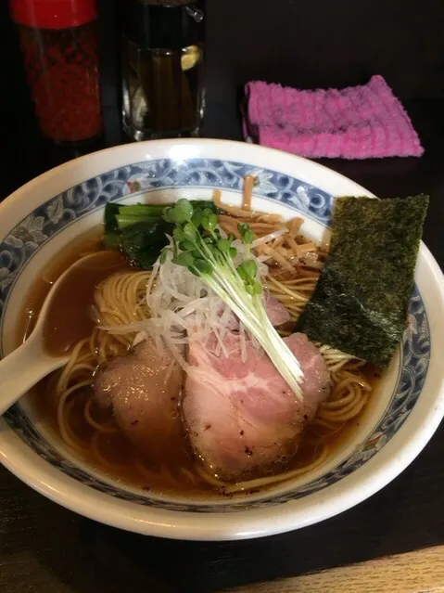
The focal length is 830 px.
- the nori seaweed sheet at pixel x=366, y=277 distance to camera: 375 mm
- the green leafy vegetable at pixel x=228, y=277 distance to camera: 357 mm
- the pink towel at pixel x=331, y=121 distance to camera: 508 mm
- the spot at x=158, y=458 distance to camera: 334 mm
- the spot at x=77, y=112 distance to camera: 468 mm
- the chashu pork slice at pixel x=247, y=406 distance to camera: 344 mm
